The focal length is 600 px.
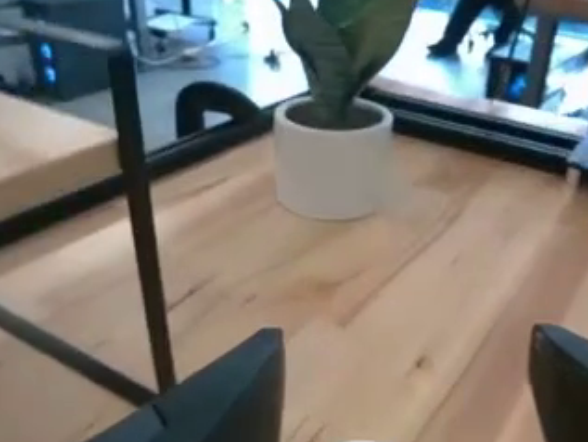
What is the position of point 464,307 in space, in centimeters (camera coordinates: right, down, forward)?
(11.2, 5.7, 38.3)

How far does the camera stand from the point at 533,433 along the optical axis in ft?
0.95

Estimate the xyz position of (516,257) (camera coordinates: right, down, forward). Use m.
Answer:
(0.168, 0.027, 0.437)

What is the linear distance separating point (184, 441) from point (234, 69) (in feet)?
12.65

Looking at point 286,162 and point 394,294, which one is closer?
point 394,294

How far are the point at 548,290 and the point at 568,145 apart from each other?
0.848ft

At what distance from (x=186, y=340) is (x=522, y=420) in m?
0.19

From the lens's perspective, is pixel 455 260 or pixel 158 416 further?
pixel 455 260

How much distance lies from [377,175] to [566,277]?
165 mm

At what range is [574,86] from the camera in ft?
8.32

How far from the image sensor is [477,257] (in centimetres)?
43.7

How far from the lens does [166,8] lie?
472.4 centimetres

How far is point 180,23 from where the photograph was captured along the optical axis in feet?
14.01

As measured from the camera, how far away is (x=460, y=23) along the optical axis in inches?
161.21

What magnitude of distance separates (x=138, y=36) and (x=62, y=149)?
3663 mm

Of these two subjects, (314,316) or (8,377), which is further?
(314,316)

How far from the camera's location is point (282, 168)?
1.611ft

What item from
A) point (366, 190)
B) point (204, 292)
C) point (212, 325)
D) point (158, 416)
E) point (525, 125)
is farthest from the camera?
point (525, 125)

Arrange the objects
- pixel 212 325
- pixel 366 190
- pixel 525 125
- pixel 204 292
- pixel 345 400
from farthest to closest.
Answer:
pixel 525 125 > pixel 366 190 > pixel 204 292 > pixel 212 325 > pixel 345 400

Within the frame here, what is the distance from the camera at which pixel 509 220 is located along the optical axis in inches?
19.19

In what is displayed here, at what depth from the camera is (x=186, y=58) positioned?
3.96 metres

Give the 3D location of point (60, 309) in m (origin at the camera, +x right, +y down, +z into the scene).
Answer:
(-0.143, 0.055, 0.383)
